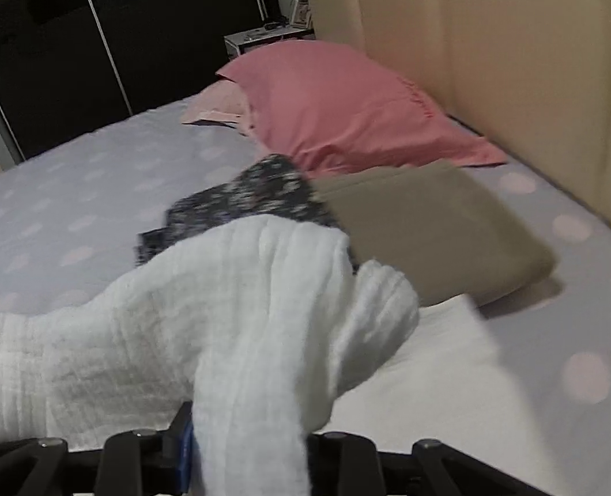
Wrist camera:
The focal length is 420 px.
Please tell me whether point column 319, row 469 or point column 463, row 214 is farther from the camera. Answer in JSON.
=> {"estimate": "point column 463, row 214"}
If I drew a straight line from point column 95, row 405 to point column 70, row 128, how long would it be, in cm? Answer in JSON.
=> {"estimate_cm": 250.8}
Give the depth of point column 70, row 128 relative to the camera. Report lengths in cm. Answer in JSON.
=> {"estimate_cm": 215.9}
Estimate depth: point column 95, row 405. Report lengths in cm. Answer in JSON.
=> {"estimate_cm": 13.1}
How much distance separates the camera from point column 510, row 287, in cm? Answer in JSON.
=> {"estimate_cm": 49.2}
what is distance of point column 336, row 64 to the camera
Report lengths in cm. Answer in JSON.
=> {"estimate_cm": 94.5}
